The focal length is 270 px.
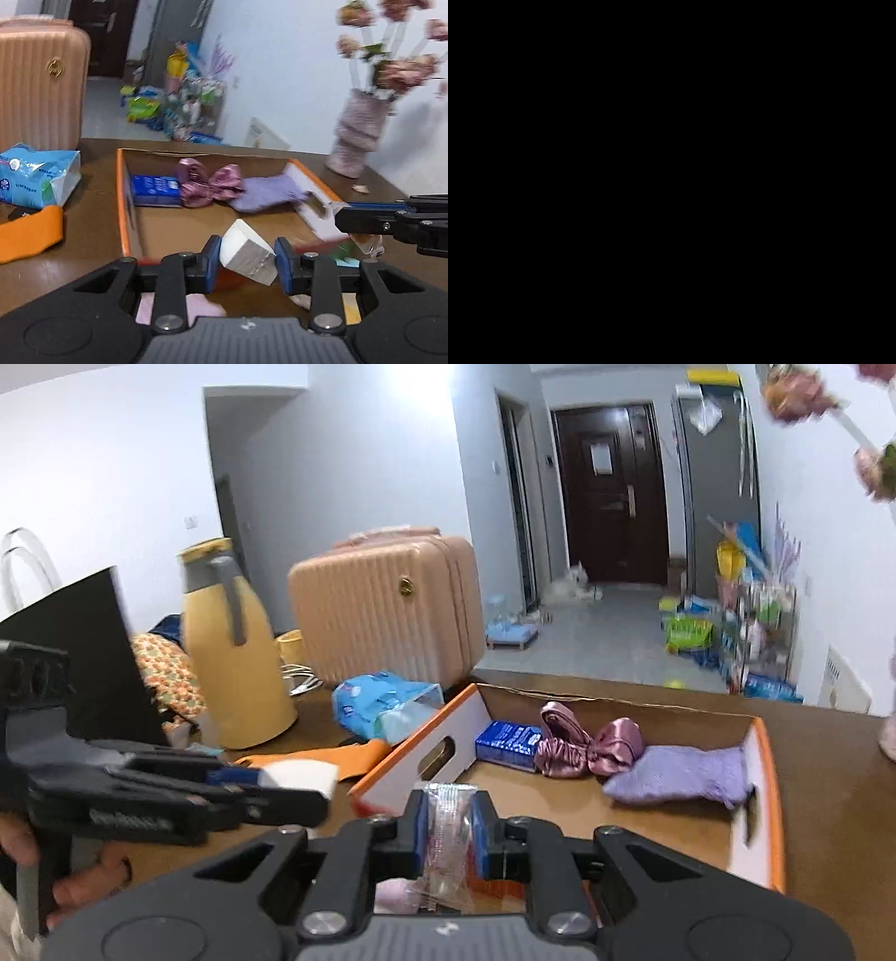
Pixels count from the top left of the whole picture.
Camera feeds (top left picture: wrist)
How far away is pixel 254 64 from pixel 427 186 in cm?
135.8

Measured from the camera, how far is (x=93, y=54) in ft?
12.492

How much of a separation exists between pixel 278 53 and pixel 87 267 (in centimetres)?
150.5

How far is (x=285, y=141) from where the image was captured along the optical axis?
1368mm

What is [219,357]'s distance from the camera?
0.158ft

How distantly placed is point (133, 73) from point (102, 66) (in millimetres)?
576

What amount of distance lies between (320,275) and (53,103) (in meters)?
0.453

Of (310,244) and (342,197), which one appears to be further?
(342,197)

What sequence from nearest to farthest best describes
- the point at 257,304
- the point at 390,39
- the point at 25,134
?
the point at 257,304, the point at 25,134, the point at 390,39

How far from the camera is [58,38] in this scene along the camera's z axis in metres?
0.322

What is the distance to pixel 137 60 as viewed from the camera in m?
4.137

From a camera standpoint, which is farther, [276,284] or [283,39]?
[283,39]

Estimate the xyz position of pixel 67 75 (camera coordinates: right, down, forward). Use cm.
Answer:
(-25.3, -16.6, 35.9)

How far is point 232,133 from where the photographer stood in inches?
76.11

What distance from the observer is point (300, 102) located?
126.3cm

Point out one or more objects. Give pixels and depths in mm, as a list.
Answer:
- tilted white sponge [247, 254]: 127 mm

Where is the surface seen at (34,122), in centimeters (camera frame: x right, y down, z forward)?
(-32.3, -9.6, 36.9)

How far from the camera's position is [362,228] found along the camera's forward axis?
0.241 m
